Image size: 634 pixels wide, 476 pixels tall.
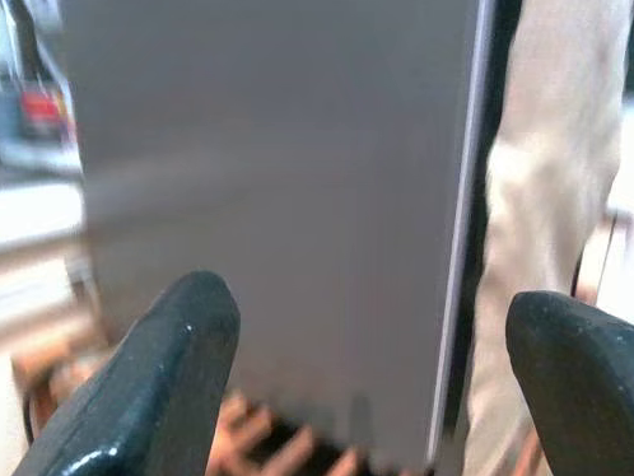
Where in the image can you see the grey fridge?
(283, 178)

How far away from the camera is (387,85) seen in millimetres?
335

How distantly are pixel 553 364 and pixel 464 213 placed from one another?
0.834ft

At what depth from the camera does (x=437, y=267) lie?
13.68 inches

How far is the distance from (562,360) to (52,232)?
0.602m

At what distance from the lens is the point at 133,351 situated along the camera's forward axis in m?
0.069

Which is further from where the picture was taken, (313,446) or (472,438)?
(313,446)

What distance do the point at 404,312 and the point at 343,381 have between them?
0.098 metres

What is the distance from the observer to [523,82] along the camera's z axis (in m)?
0.289

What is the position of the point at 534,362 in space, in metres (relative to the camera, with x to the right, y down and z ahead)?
(0.038, 0.022, 0.090)

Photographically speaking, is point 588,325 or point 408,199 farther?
point 408,199

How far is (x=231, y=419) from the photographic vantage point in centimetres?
46.9

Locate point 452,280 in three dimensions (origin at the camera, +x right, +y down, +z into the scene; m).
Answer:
(0.090, 0.029, 0.342)

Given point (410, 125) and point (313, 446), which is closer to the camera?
point (410, 125)

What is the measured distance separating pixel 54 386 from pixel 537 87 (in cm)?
56.2

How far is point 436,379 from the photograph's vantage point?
372 millimetres

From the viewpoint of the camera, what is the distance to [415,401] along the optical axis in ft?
1.273

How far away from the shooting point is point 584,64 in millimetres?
294
